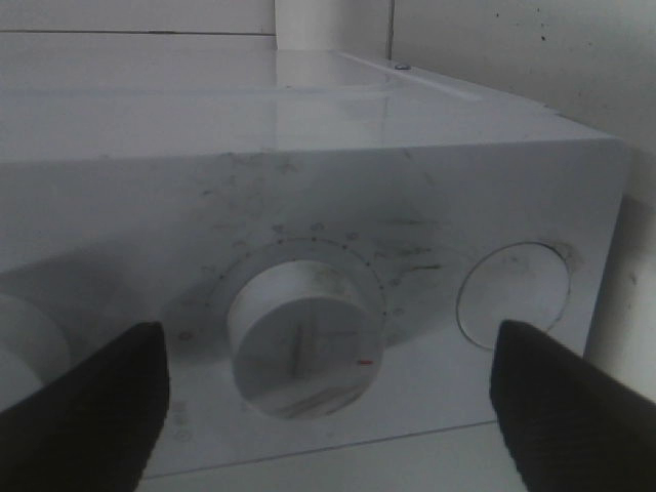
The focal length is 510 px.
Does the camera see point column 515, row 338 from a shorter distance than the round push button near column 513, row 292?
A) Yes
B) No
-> A
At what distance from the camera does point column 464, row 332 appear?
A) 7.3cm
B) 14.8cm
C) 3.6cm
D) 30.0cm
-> B
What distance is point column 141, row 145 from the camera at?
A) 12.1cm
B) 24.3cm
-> A
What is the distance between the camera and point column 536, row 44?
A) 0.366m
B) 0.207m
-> B
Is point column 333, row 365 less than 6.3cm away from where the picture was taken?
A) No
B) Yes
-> A
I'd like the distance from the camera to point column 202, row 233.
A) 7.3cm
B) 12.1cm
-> B
